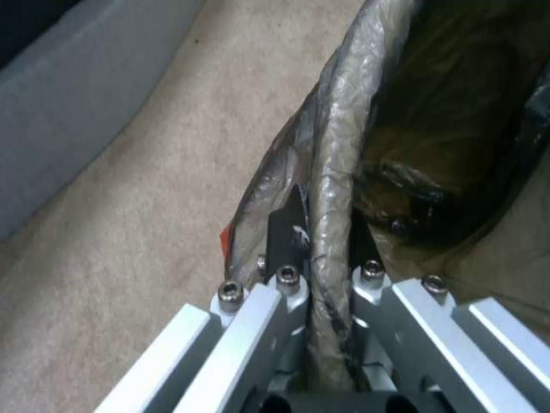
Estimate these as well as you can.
Q1. Depth order question: does point (242, 45) come after point (57, 378) going away from the camera? Answer yes or no.
A1. yes

Q2. Give me the range from the camera to point (187, 197). Give it in meters. No need to be exact. Tell me briefly.
A2. In camera coordinates, point (187, 197) has a depth of 0.54 m.

Q3. Tell me the distance between point (131, 60) and point (14, 269). Give it in meters. No need to be exact. Tell me briefly.
A3. Taking depth into account, point (131, 60) and point (14, 269) are 0.34 m apart.

Q4. Along the viewing direction, how far away is point (285, 61), in meters? No need to be exact. Tell me briefly.
A4. Point (285, 61) sits 0.74 m from the camera.

Q5. Quick check: how far is point (57, 378) from point (177, 116), in meters? No need to be exact. Tell me briefly.
A5. A string stretched from point (57, 378) to point (177, 116) would measure 0.42 m.

Q6. Please determine how far apart point (187, 197) and point (242, 45) are. Give it in meters. No need to be exact. Tell me briefly.
A6. The straight-line distance between point (187, 197) and point (242, 45) is 0.40 m.

Q7. Point (131, 60) — depth, in meters? No need to be exact. Tell me briefly.
A7. From the lens, point (131, 60) is about 0.55 m away.

Q8. Range to point (177, 116), in meters? No need to be exact. Tell me briefly.
A8. In this image, the depth of point (177, 116) is roughly 0.63 m.

